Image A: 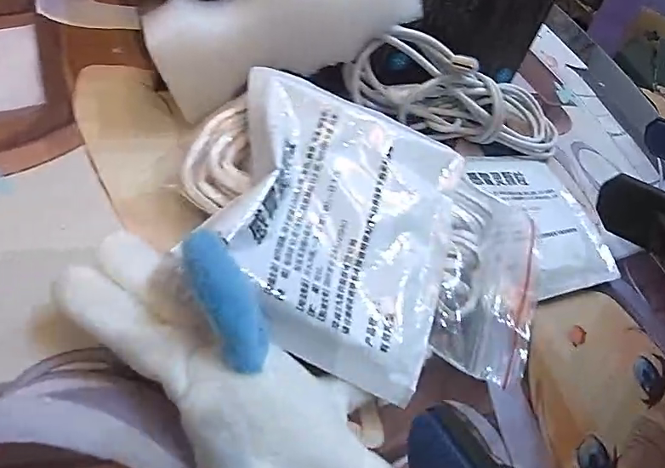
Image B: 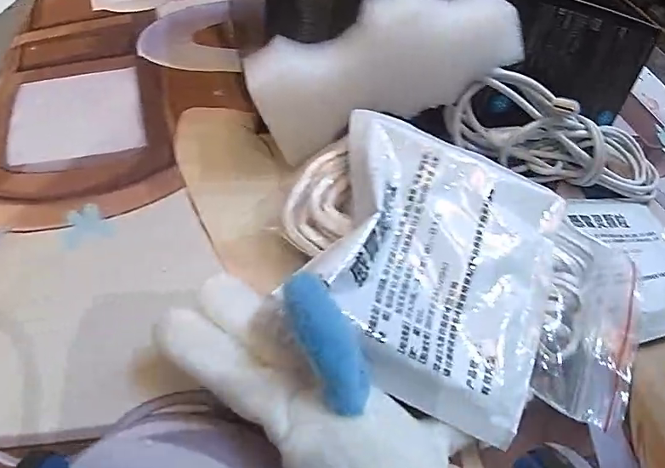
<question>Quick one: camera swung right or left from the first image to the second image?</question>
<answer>Left.</answer>
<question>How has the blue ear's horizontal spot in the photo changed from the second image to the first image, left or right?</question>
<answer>Left.</answer>
